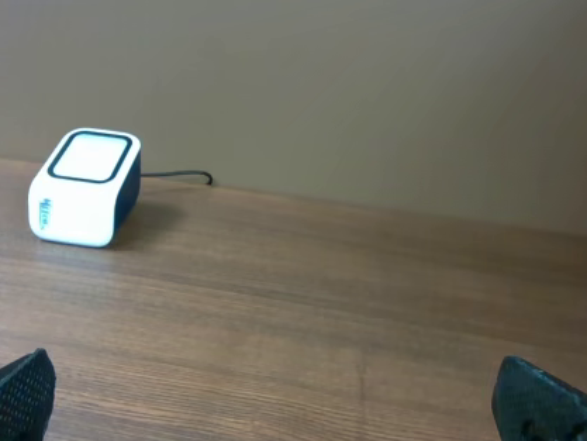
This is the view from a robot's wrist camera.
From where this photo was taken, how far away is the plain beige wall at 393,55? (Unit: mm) 540 mm
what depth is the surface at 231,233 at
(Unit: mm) 522 mm
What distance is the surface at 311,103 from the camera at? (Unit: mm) 571 mm
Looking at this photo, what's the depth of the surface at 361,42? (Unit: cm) 53.5 cm
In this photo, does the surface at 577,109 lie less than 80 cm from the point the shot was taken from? yes
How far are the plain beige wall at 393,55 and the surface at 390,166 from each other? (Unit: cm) 14.1 cm
